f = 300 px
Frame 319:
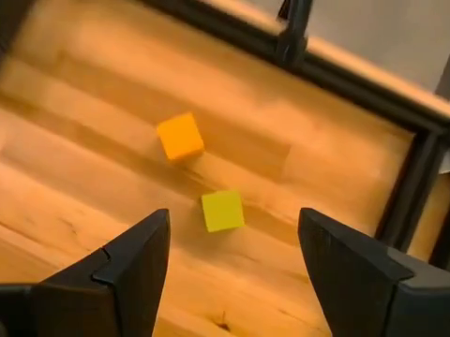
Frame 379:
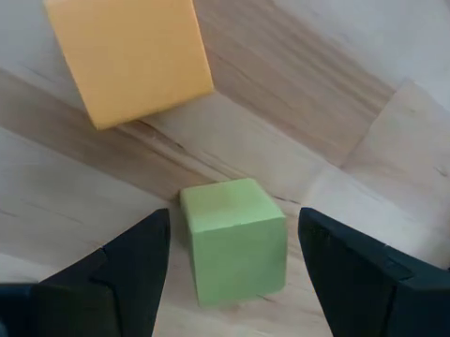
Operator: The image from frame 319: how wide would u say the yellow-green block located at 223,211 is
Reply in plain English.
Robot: Around 3 cm across.
